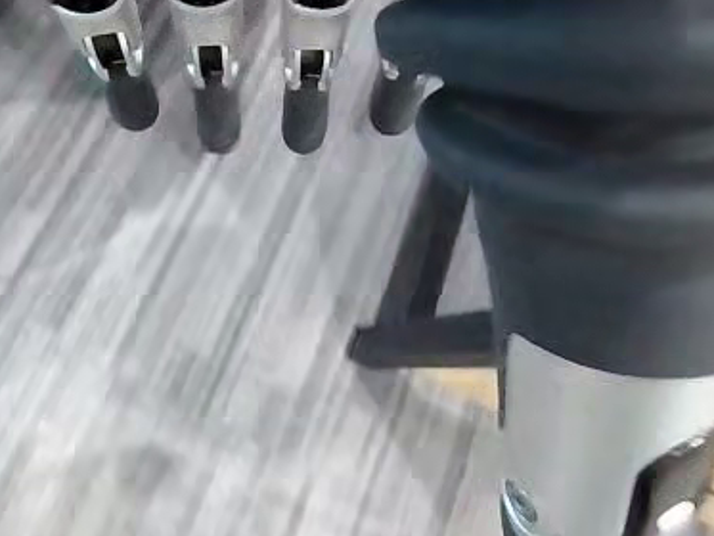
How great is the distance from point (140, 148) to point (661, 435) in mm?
598

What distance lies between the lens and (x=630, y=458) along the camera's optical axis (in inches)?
4.33

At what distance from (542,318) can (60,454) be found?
1.837 feet

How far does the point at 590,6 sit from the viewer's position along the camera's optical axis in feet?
0.182

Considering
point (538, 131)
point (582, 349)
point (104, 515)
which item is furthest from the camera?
point (104, 515)

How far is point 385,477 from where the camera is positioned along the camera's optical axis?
69.4cm

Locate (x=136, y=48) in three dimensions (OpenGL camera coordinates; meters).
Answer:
(-0.058, 0.058, -0.148)

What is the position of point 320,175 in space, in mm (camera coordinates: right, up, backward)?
(-46, 113, -709)

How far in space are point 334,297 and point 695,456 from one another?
1.924 ft

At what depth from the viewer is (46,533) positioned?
506 millimetres

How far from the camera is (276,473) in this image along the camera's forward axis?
0.632 metres

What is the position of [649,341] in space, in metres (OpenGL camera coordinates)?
(0.038, -0.010, -0.084)

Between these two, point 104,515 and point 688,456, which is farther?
point 104,515

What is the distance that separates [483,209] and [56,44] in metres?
0.643

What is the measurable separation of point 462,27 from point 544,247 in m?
0.029

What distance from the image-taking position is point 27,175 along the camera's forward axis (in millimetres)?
546

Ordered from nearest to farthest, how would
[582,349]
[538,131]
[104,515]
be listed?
[538,131], [582,349], [104,515]

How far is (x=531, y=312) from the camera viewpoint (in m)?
0.090

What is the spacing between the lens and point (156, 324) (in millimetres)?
584

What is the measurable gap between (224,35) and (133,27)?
25 millimetres

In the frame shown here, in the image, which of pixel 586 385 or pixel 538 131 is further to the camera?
pixel 586 385

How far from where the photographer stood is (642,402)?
0.095 m

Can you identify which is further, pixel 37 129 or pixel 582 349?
pixel 37 129
